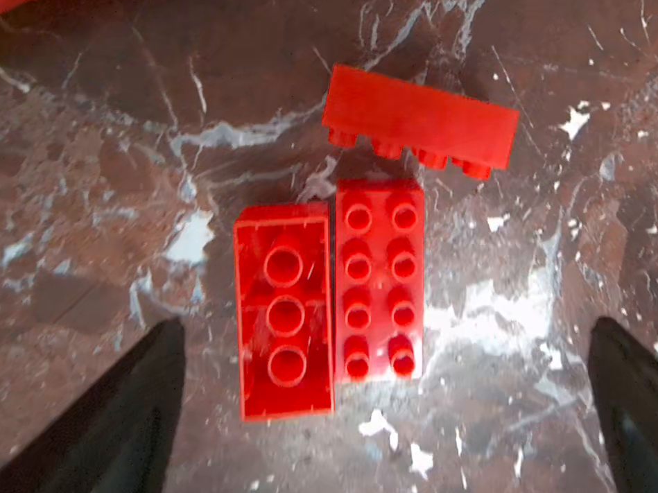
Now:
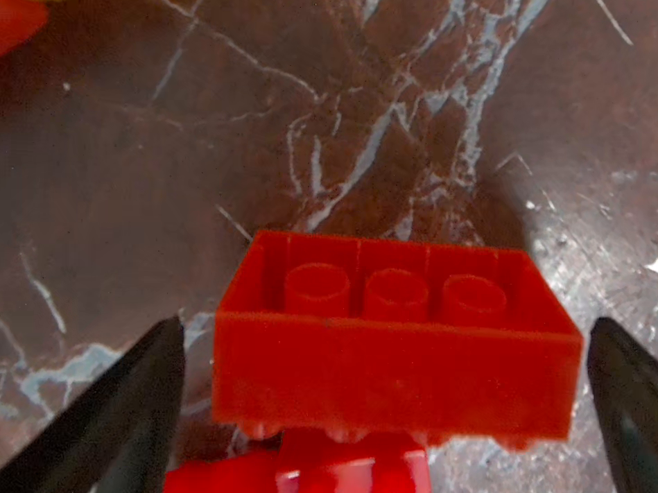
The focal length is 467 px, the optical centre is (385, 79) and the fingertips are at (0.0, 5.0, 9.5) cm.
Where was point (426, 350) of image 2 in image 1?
[440, 105]
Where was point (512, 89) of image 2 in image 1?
[491, 6]
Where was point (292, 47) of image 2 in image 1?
out of view
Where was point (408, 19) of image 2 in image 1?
out of view
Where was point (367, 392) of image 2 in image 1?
[406, 121]
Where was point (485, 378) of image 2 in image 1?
[469, 126]
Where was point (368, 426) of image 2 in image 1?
[402, 140]
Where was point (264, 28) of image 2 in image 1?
out of view
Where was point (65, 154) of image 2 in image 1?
[229, 0]
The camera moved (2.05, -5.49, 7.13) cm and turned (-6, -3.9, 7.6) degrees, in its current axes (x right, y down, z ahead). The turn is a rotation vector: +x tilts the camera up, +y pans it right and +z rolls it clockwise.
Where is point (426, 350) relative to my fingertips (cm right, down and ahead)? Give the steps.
Same point in image 1: (440, 105)
Lens distortion: small
Corrected for the turn = (440, 105) rotated by (6, 3.9, -7.6) degrees = (472, 46)
Shift in y = 46 - 350 = -304 px
Pixels from centre = 46 - 79 = -33 px
Depth = (focal length * move down - pixels from centre * move ahead) / shift = (467 * (-5.49) - (-33) * 7.13) / (-304) = (-2563.83 - (-235.29)) / (-304) = -2328.54 / (-304) = 7.7 cm
Right of the camera ~ 0.7 cm
Down from the camera ~ 4.1 cm
Offset = (right, down, depth) - fingertips = (0.7, 4.1, 7.7) - (0.0, 5.0, 9.5) = (0.7, -0.9, -1.8) cm
Is that point where the fingertips would close? maybe
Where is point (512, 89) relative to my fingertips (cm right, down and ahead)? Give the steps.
Same point in image 1: (491, 6)
Lens distortion: small
Corrected for the turn = (491, 6) rotated by (6, 3.9, -7.6) degrees = (513, -63)
Shift in y = -63 - 89 = -152 px
Pixels from centre = -63 - 79 = -142 px
Depth = (focal length * move down - pixels from centre * move ahead) / shift = (467 * (-5.49) - (-142) * 7.13) / (-152) = (-2563.83 - (-1012.46)) / (-152) = -1551.37 / (-152) = 10.2 cm
Right of the camera = (x - centre x) * depth / focal length = (512 - 385) * 10.2 / 467 = 2.8 cm
Down from the camera = (y - centre y) * depth / focal length = (89 - 79) * 10.2 / 467 = 0.2 cm
Offset = (right, down, depth) - fingertips = (2.8, 0.2, 10.2) - (0.0, 5.0, 9.5) = (2.8, -4.8, 0.7) cm
Is that point where the fingertips would close? no
